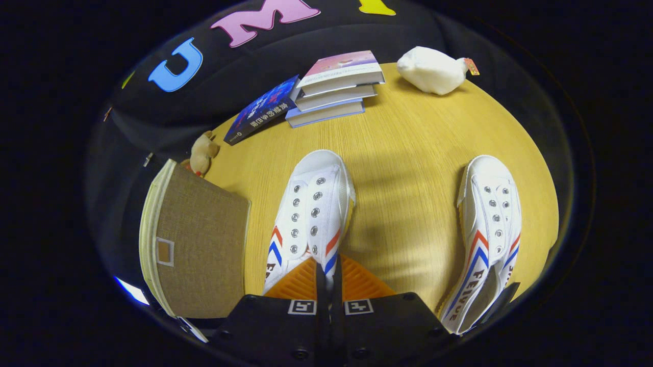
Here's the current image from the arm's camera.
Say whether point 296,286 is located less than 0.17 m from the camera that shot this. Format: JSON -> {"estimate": true}
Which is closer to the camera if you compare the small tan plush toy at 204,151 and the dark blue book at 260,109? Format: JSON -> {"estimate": "dark blue book"}
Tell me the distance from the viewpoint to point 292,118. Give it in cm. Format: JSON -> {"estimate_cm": 32.4}
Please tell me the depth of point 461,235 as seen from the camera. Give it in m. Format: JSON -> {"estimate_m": 0.143}
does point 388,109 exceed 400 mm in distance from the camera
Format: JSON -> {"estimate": false}
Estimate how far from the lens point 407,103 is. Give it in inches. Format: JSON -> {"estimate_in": 10.7}
